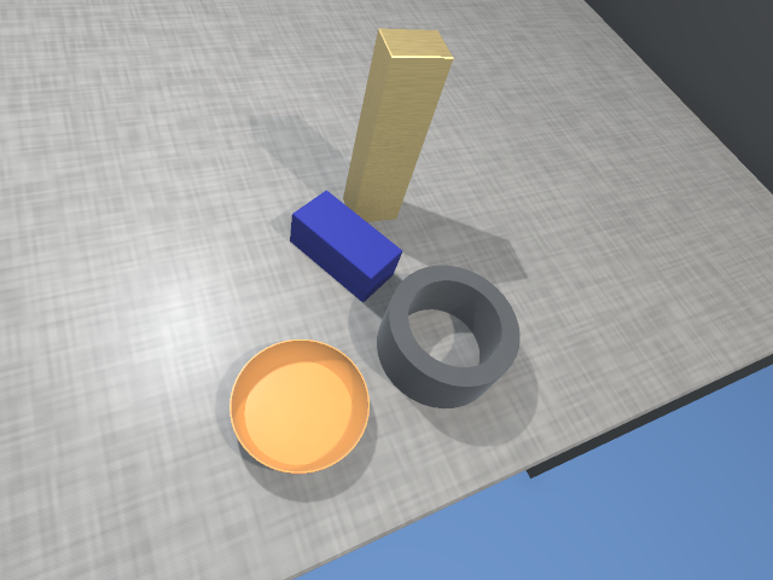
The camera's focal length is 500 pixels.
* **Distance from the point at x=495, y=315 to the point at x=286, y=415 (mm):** 180 mm
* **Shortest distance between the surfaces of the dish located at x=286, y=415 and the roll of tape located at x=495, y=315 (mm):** 26 mm
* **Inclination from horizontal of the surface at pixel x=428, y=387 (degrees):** 90 degrees
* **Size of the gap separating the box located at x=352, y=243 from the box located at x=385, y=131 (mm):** 16 mm
